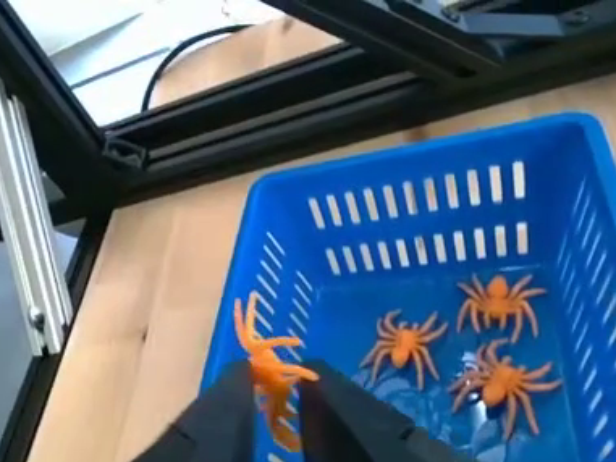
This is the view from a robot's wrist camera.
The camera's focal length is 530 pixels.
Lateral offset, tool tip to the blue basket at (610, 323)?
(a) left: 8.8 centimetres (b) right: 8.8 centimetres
(b) right: 8.8 centimetres
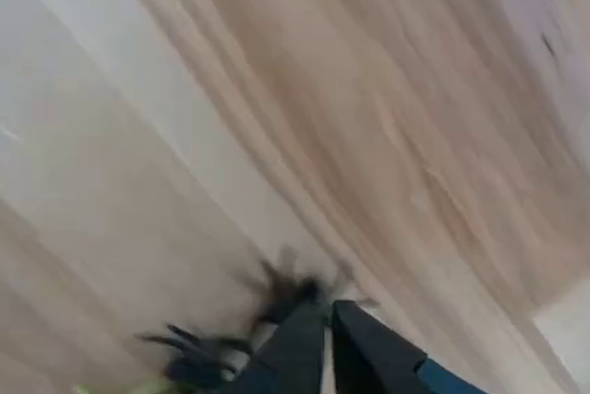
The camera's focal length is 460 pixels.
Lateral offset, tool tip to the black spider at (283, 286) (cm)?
Left: 1.2 centimetres.
